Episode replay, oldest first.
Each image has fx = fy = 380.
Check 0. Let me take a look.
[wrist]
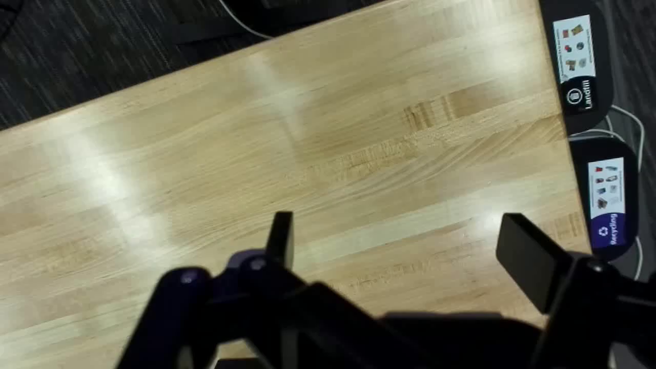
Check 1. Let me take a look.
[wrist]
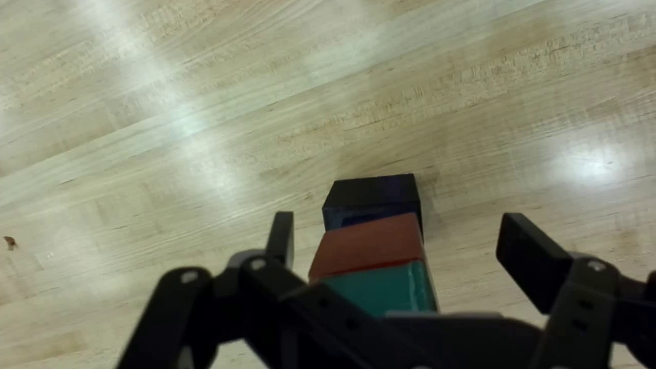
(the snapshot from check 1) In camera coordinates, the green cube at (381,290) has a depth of 139 millimeters.
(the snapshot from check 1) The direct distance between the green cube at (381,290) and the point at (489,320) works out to 50 millimeters.
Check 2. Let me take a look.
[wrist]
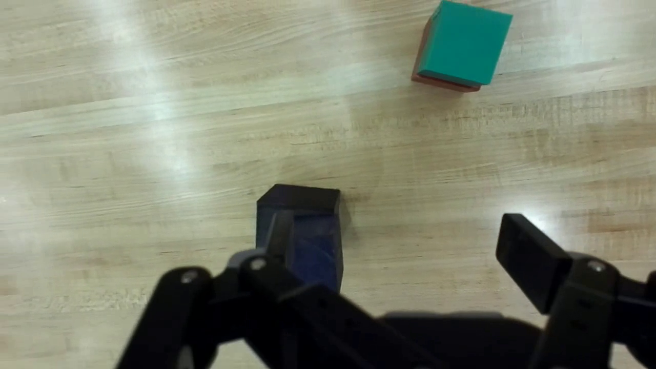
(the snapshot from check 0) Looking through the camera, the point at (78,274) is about 413 millimeters away.
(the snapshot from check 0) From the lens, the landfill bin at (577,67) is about 834 millimeters away.
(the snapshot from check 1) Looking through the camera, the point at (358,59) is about 293 millimeters away.
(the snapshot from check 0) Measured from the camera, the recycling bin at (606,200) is 880 millimeters away.
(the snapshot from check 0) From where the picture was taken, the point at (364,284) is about 412 millimeters away.
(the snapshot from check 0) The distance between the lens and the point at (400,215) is 398 millimeters.
